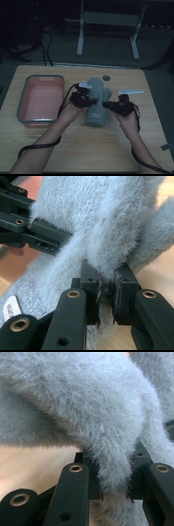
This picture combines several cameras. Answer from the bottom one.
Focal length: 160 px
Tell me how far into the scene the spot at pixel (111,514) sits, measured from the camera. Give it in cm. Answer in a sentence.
That's 8.8 cm.

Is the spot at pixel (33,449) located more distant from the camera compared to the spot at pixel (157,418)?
yes

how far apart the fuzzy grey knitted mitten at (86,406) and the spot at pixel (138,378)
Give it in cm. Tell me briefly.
Close to 3.7 cm.

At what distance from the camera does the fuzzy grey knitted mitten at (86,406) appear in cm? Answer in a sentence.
That's 7.5 cm.

